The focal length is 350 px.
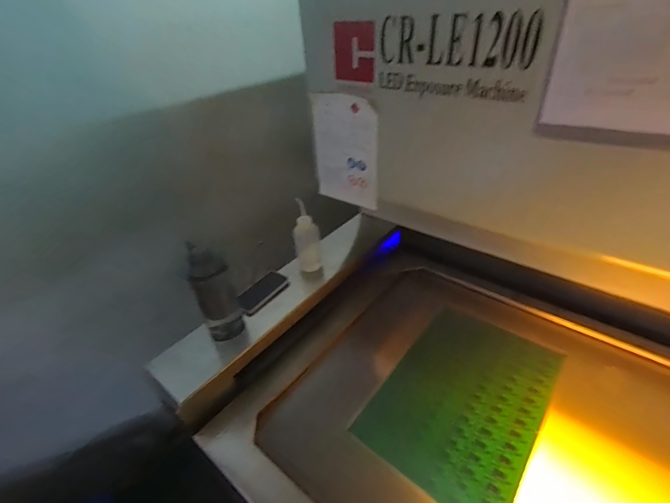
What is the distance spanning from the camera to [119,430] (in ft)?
4.086

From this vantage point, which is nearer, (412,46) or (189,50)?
(412,46)

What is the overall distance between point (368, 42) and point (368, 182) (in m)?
0.319

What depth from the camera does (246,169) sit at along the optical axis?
123.2cm

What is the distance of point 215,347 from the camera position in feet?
2.683

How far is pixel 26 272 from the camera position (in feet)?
2.142

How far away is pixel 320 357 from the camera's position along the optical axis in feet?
2.970

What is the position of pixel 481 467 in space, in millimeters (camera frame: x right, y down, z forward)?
(283, 418, 672)

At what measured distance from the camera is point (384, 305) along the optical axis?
3.338 ft

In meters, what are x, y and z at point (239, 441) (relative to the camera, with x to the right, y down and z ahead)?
(-0.199, 0.396, 0.724)

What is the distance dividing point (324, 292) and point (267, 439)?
39.7cm

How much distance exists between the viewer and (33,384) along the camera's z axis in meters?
0.898

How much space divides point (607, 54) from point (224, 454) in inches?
37.53

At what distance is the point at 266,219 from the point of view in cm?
145.0

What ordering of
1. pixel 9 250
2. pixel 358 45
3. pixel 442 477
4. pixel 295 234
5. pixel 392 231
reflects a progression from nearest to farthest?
pixel 9 250
pixel 442 477
pixel 358 45
pixel 295 234
pixel 392 231

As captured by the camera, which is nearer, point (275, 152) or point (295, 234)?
point (295, 234)

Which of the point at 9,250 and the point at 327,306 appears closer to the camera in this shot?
the point at 9,250

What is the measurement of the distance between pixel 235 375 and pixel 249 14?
3.166 feet

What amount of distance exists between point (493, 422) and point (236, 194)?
40.88 inches

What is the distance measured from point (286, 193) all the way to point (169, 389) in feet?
2.917

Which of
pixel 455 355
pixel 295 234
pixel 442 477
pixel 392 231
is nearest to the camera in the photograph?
pixel 442 477

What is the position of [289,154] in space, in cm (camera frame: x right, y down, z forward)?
(-17.7, -37.4, 134.1)

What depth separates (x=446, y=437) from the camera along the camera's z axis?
72.1cm
